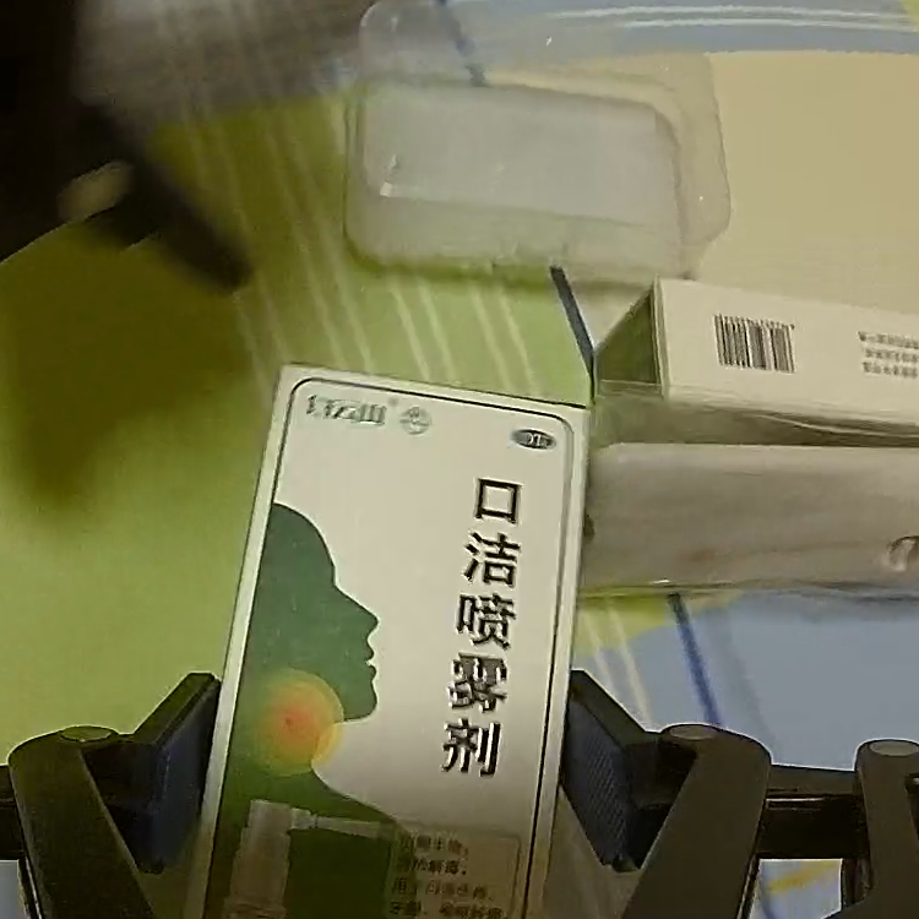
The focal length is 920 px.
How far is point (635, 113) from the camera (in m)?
0.215
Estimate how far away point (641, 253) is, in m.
0.206
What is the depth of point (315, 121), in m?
0.199
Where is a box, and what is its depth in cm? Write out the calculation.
Pixel: (386, 745)
Edges: (230, 658), (563, 707)
Size in pixels = √((563 - 230)² + (707 - 658)²) = 337 px
Real size ≈ 4.5 cm
Distance = focal length · real size / size in pixels = 920 · 4.5 / 337 = 12.3 cm
